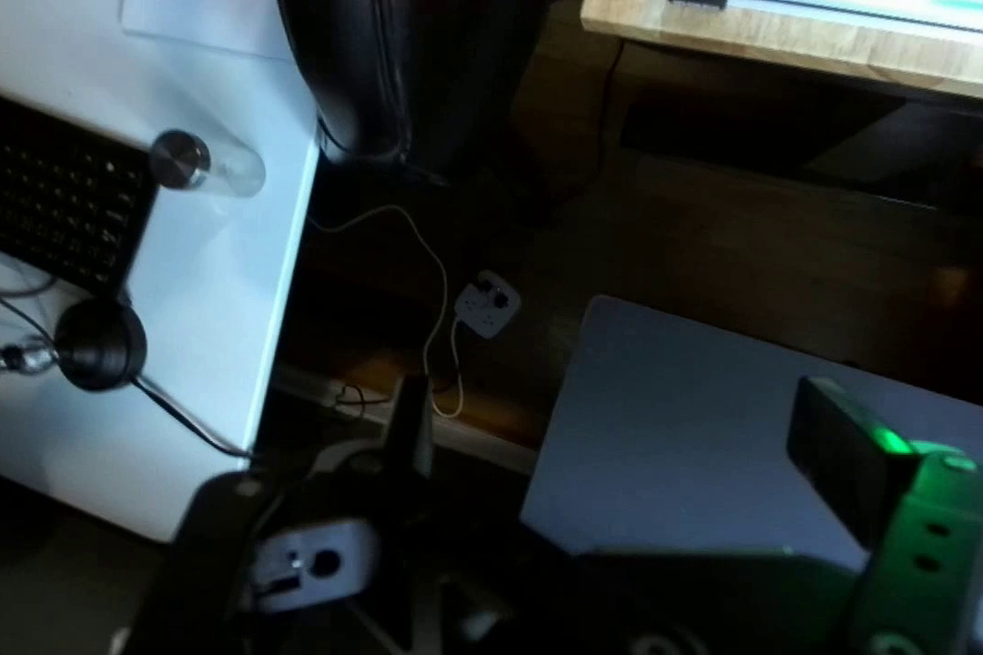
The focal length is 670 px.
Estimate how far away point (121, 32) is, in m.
0.56
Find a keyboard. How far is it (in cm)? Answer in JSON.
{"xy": [30, 191], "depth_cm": 56.8}
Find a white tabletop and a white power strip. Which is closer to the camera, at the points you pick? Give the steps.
White tabletop: pixel (213, 301), depth ≈ 56.3 cm
White power strip: pixel (489, 305), depth ≈ 122.7 cm
Depths: 56.3 < 122.7
Answer: white tabletop
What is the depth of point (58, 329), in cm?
54.2
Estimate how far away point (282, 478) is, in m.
0.11
